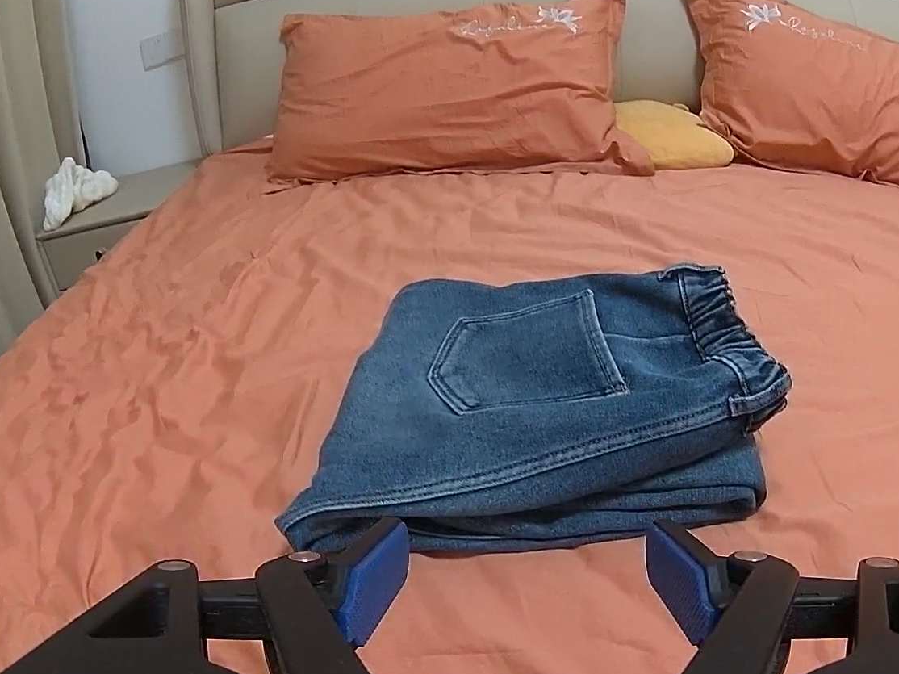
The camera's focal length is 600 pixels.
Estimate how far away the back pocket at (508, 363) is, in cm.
43.8
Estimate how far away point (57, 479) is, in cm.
39.5
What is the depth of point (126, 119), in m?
1.167
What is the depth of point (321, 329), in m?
0.580
